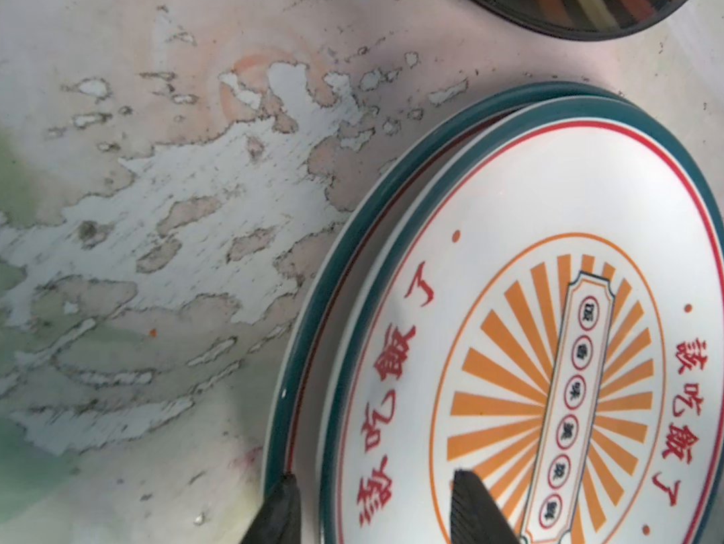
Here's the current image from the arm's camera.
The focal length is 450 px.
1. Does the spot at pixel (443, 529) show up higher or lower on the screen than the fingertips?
Lower
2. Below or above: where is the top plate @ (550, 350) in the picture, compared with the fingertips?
Above
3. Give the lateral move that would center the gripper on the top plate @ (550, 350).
Right by 62 mm
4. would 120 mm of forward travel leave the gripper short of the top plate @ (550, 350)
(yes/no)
No
